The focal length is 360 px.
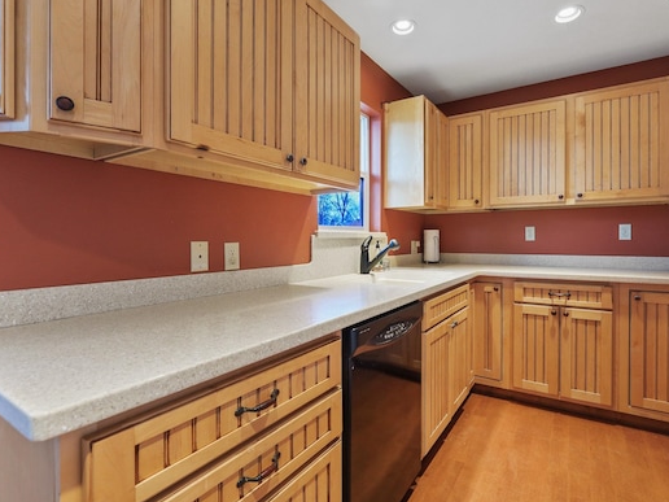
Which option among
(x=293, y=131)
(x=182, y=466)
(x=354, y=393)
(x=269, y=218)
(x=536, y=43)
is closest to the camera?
(x=182, y=466)

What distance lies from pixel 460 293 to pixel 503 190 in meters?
1.09

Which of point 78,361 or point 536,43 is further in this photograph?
point 536,43

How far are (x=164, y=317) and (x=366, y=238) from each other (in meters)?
1.51

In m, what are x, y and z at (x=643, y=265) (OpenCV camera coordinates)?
(2.26, 0.10, 2.46)

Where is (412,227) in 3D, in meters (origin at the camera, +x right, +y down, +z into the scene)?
(0.72, -0.21, 3.19)

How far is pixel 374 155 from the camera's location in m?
2.75

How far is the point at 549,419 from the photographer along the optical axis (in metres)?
2.22

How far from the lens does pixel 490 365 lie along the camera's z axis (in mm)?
2474

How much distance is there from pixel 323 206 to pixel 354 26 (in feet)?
3.62

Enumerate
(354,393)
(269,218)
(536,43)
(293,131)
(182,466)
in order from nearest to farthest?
(182,466)
(354,393)
(293,131)
(269,218)
(536,43)

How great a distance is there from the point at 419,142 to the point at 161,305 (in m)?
2.04

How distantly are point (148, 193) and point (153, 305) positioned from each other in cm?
39

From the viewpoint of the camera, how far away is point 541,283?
227 centimetres

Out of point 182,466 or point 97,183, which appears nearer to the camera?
point 182,466

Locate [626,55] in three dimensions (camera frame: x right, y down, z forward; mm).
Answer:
(2048, -1369, 2322)

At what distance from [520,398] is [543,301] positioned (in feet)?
2.43

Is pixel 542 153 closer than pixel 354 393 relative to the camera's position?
No

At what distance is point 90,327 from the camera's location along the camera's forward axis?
3.27 ft

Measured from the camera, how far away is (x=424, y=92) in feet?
10.2

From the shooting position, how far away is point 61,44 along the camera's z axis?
0.83 m

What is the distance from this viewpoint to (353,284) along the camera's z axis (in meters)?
1.82

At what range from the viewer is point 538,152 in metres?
2.56
